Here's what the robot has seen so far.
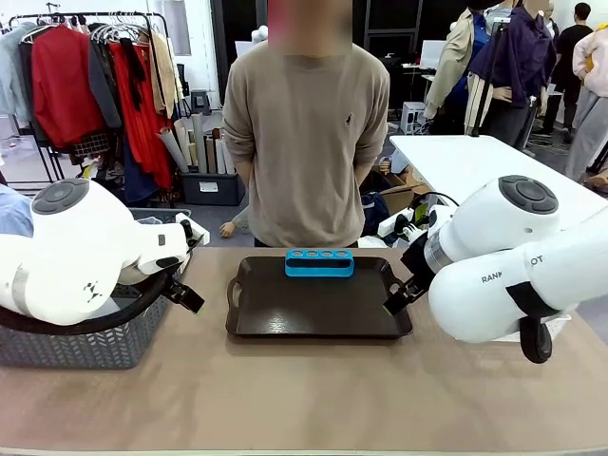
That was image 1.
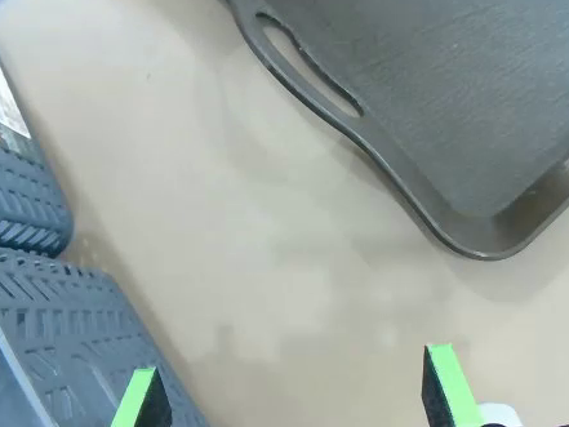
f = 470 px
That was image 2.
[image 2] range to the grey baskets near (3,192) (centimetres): 20
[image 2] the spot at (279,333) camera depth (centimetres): 24
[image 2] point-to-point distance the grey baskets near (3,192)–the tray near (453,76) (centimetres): 25
